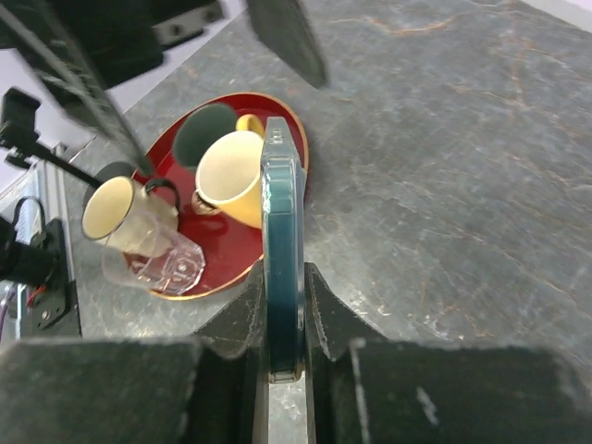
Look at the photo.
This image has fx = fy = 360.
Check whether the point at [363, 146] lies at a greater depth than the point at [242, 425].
Yes
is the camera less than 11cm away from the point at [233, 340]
Yes
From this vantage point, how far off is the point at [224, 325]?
8.6cm
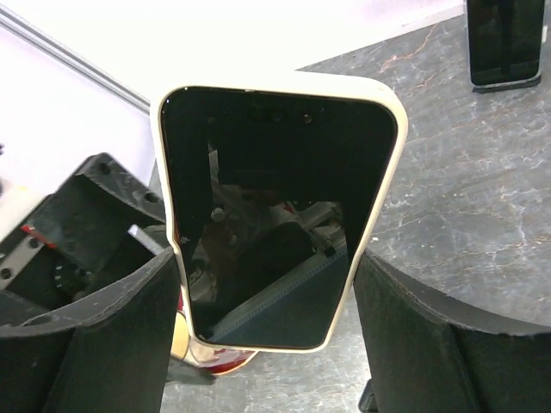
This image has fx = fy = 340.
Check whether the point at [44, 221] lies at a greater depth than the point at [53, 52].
No
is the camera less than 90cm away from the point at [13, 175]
Yes
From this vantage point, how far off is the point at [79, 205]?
20.4cm
